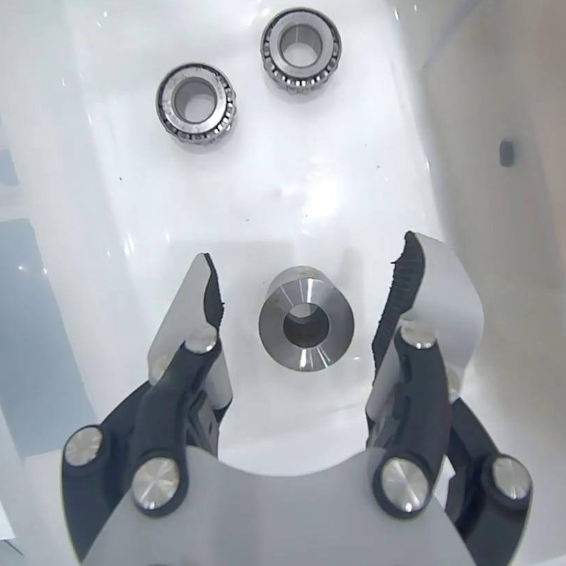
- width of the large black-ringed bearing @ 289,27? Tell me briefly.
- The real width of the large black-ringed bearing @ 289,27 is roughly 38 millimeters.
